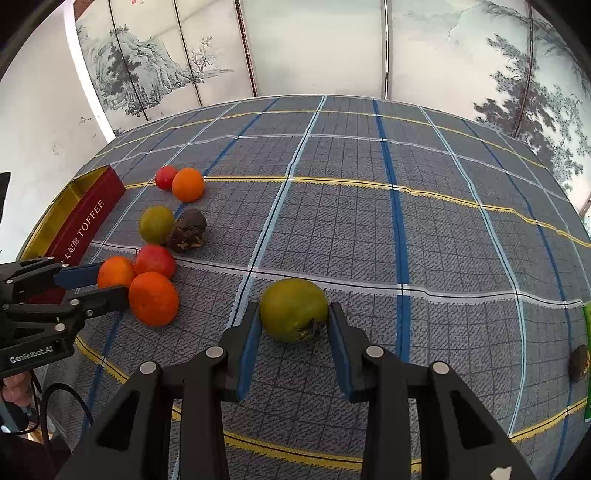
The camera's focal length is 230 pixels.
**Camera-to-pixel (276, 291) range?
[A] 0.505 m
[B] 0.112 m
[C] 0.238 m
[D] 1.070 m**
B

**At what distance from the camera does pixel (142, 198) appear?
[A] 0.247 m
[B] 0.719 m
[C] 0.144 m
[D] 0.421 m**
A

**Give me the direct distance from pixel (362, 373) to pixel (372, 88).
[A] 0.513 m
[B] 0.853 m
[C] 0.309 m**
B

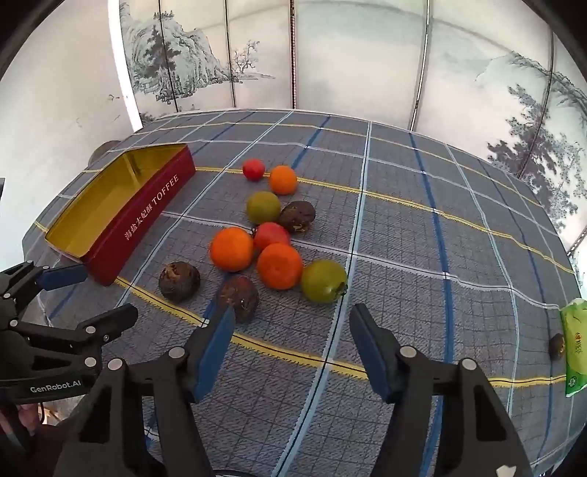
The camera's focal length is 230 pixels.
**Camera-to-pixel (235, 106) range?
[A] 1.105 m
[B] 1.663 m**
A

**At what distance from the camera does pixel (371, 251) appear?
[A] 0.218 m
[B] 0.481 m
[C] 0.324 m**
A

**Give me the direct distance from pixel (235, 106) to pixel (371, 251).
[A] 0.716 m
[B] 1.288 m**
B

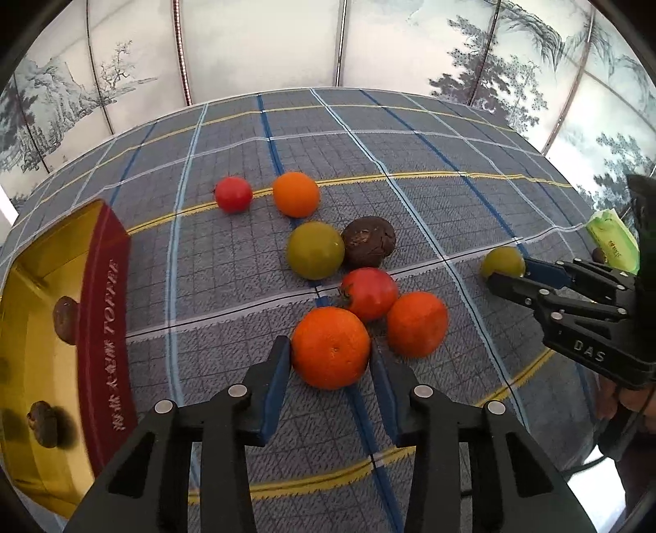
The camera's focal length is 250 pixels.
**Camera-to-pixel (130, 161) range?
[A] 0.253 m
[B] 0.139 m**
A

**At what distance from the camera does pixel (138, 331) appear?
[A] 0.046 m
[B] 0.136 m
[C] 0.079 m**
B

**Give me the direct distance from pixel (138, 331) to pixel (228, 188).
[A] 0.185 m
[B] 0.128 m**
B

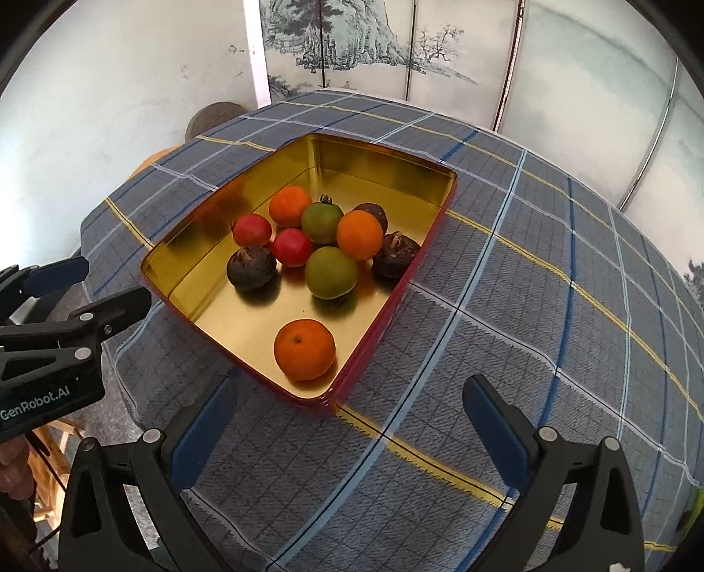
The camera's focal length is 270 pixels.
**Camera-to-pixel (454, 370) range?
[A] 0.310 m
[B] 0.171 m
[C] 0.094 m**
B

**At what distance from the camera does pixel (421, 371) appear?
[A] 0.171 m
[B] 0.118 m
[C] 0.082 m
[D] 0.248 m**
A

**Give me the direct distance from pixel (280, 269) to pixel (233, 93).
[A] 1.768 m
[B] 2.790 m**
A

